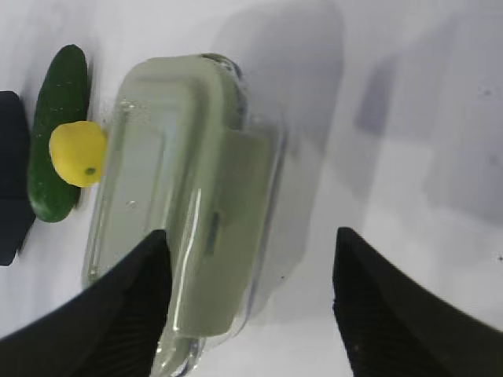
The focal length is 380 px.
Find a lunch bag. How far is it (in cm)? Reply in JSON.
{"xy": [12, 177], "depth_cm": 43.6}
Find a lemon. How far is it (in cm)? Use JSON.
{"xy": [75, 153], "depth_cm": 30.5}
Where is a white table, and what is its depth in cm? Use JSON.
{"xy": [409, 197], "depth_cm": 14.7}
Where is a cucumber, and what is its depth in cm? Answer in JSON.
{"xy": [64, 90], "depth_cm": 36.6}
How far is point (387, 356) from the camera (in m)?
0.077
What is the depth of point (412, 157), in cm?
14.7
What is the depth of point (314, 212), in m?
0.177
